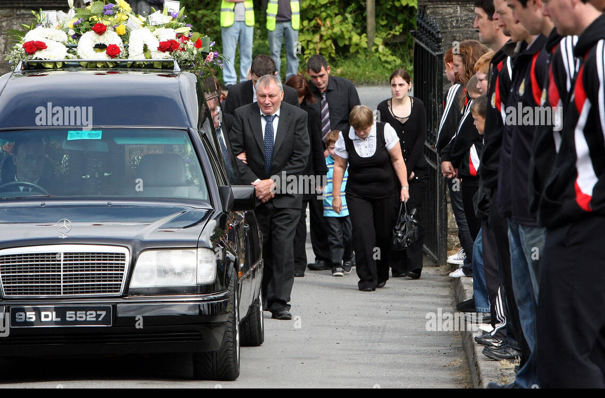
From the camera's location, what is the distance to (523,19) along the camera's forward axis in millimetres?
5135

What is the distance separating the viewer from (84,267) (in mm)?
5991

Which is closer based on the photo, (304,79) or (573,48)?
(573,48)

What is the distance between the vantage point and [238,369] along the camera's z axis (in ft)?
22.0

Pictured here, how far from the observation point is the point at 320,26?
919 inches

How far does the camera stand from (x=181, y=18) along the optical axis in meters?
9.98

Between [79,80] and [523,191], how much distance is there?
3595mm

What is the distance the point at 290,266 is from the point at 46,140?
10.0ft

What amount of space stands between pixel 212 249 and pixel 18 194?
154 cm

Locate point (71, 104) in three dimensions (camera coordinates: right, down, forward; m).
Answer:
(-1.58, -0.64, 7.11)

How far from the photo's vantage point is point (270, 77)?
9527 millimetres

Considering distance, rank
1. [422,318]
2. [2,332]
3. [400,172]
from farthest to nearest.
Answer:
[400,172], [422,318], [2,332]

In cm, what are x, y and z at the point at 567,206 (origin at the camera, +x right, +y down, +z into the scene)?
(101, 3, 400)

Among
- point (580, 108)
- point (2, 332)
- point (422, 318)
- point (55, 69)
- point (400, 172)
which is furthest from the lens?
point (400, 172)

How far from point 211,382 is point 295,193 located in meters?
3.14

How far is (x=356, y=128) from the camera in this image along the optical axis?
11.0 meters

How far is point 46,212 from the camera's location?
21.1 ft

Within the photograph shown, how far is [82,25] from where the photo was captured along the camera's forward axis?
9454 mm

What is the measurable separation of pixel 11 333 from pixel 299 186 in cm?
402

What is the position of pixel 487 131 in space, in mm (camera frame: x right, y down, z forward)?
(1053, -384, 5954)

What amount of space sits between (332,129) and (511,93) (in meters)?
7.02

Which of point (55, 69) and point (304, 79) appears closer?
point (55, 69)

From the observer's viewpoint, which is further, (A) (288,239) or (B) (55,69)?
(A) (288,239)
